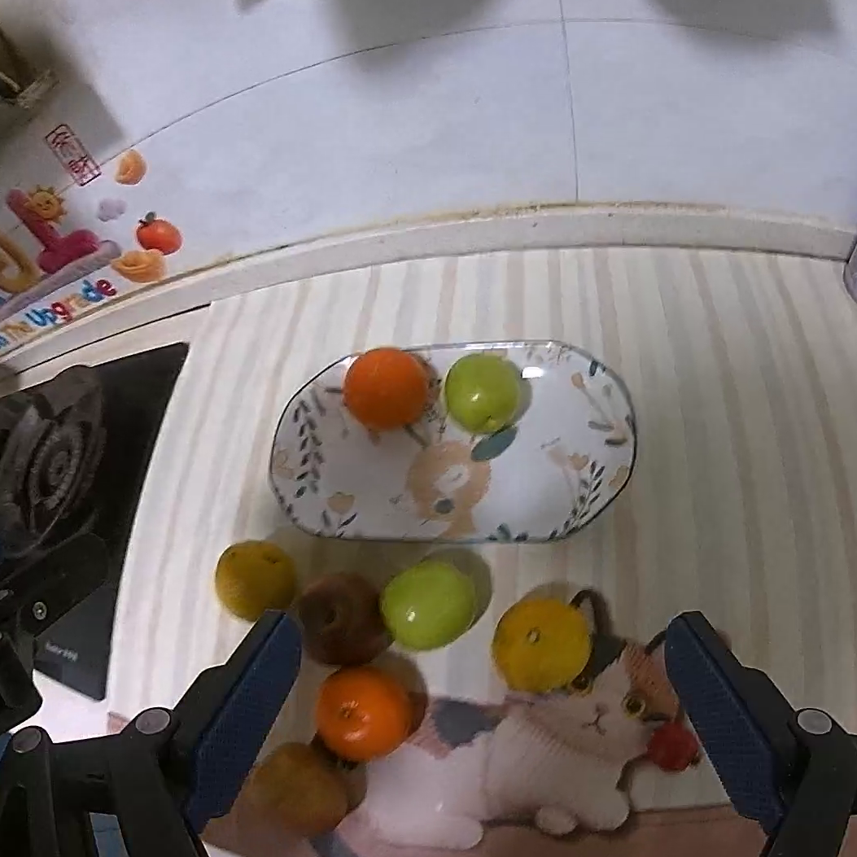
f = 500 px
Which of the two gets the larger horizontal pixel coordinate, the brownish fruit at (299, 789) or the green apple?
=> the green apple
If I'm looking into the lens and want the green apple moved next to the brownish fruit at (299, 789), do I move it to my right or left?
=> right
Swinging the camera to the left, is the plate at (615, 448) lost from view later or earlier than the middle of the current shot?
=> earlier
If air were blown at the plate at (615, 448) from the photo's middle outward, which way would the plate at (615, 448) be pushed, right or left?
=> right
